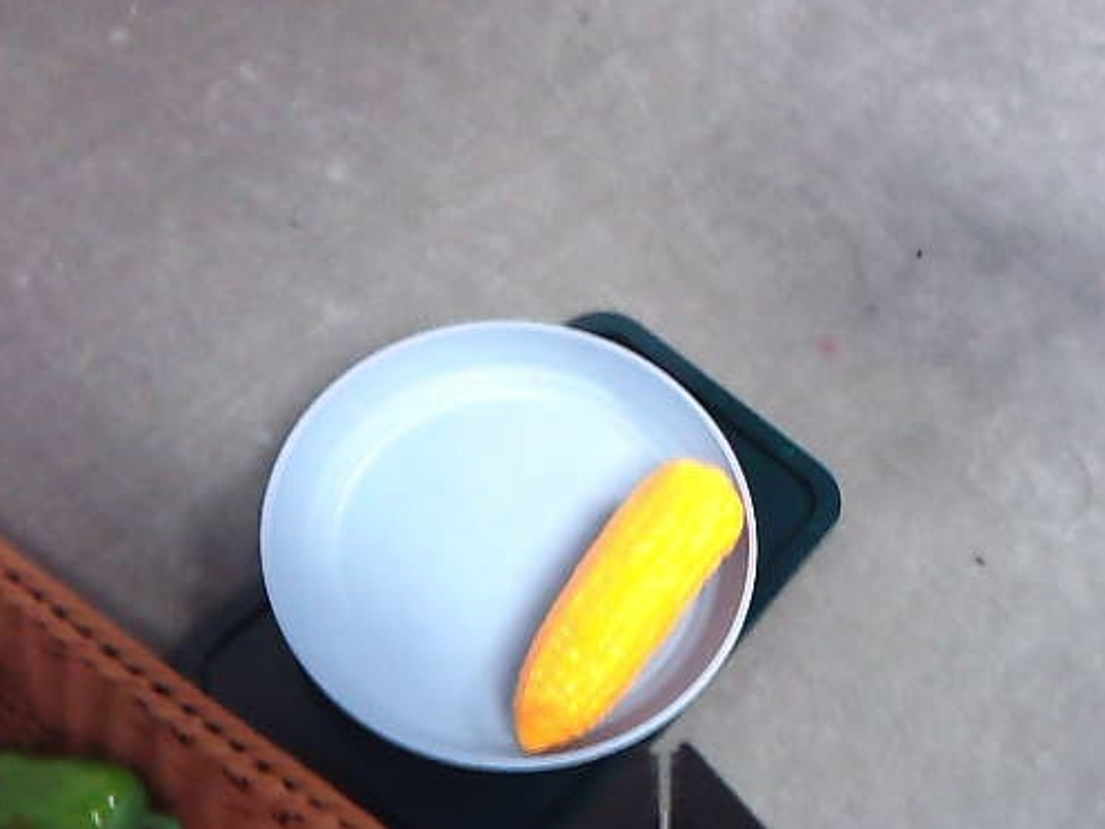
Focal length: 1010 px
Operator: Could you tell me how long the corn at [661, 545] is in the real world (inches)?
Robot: 5.5
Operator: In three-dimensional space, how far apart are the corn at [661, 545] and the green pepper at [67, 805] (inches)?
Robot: 9.0
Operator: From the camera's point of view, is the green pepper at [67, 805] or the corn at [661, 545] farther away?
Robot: corn
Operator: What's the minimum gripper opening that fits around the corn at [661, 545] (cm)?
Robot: 4.6
